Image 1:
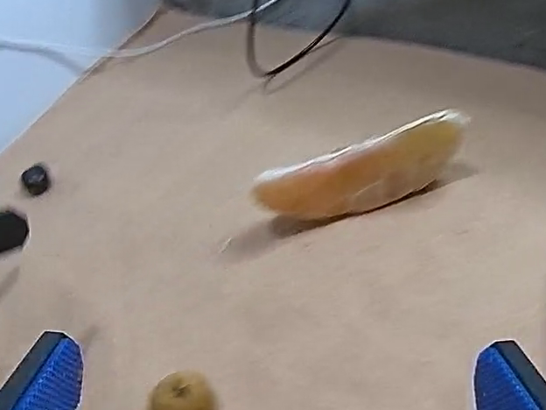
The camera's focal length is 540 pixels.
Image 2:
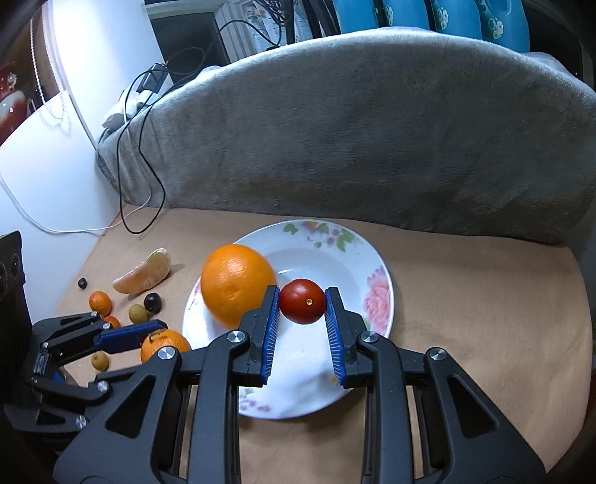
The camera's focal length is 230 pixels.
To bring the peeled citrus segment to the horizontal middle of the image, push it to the right.
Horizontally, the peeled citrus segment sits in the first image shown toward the right.
